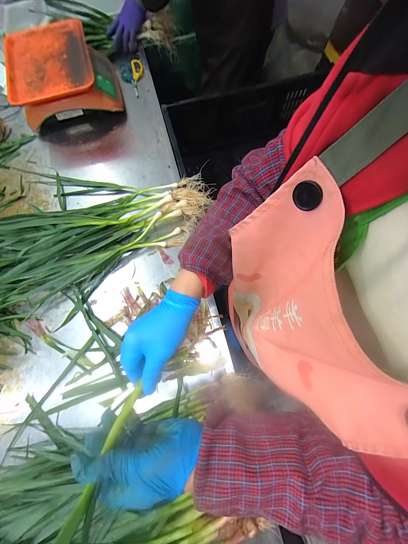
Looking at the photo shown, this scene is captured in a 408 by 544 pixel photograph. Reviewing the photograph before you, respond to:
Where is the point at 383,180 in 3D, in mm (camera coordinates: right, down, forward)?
(117, -60, 149)

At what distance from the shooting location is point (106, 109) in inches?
24.08

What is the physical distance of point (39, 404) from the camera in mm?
484

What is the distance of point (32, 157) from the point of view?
65.6cm

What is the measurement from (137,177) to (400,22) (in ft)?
1.95

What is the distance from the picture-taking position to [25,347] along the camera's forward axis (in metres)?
0.52

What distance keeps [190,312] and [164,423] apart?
0.471 feet

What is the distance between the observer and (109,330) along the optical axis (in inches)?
20.71

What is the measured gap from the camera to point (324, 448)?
248 millimetres

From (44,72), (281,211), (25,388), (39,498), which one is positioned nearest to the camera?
(281,211)

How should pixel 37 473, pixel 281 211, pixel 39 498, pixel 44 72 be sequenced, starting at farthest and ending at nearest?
pixel 44 72, pixel 37 473, pixel 39 498, pixel 281 211

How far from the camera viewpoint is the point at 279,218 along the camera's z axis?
221mm

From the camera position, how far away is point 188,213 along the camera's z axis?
555mm

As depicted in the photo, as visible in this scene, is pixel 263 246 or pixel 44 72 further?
pixel 44 72

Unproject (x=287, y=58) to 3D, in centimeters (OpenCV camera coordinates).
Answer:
(41.2, -104.9, 111.7)

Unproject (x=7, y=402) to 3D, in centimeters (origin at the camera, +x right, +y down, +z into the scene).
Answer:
(-41.7, 27.6, 48.4)

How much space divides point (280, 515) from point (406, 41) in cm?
38.6

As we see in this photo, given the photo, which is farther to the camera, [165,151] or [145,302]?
[165,151]

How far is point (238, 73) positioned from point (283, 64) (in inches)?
16.33

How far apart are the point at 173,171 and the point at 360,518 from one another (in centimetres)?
68.4

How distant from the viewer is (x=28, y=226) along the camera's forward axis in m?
0.55

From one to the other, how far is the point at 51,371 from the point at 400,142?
0.65 m

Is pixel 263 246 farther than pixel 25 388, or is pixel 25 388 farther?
pixel 25 388
